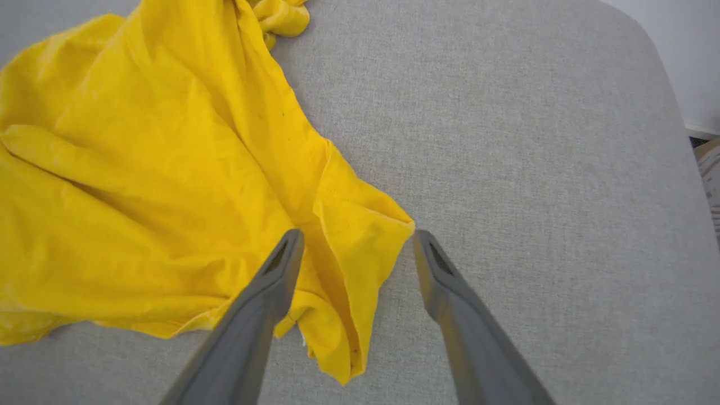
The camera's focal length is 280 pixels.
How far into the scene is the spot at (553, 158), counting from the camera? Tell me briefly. Looks like 0.210 m.
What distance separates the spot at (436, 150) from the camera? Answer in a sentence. I'd estimate 0.204 m.
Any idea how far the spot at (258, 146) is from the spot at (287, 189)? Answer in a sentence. It comes to 0.034 m.
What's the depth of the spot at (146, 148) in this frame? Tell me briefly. 0.181 m from the camera.
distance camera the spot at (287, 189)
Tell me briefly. 0.184 m.
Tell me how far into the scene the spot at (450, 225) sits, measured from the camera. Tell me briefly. Looks like 0.188 m.
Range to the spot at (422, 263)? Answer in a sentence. The camera is 0.092 m from the spot at (422, 263).
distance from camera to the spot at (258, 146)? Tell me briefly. About 0.184 m.
